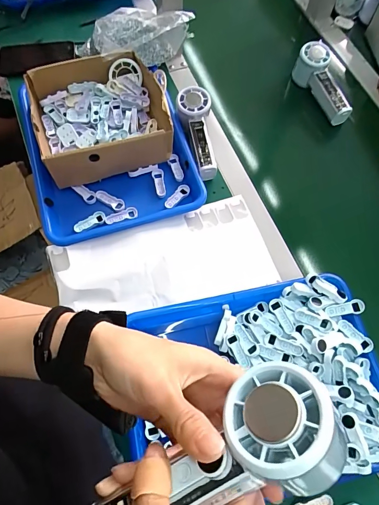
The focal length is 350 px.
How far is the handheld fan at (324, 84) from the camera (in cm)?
64.9
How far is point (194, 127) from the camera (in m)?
0.57
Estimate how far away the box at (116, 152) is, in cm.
58.3
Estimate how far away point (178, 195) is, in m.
0.56
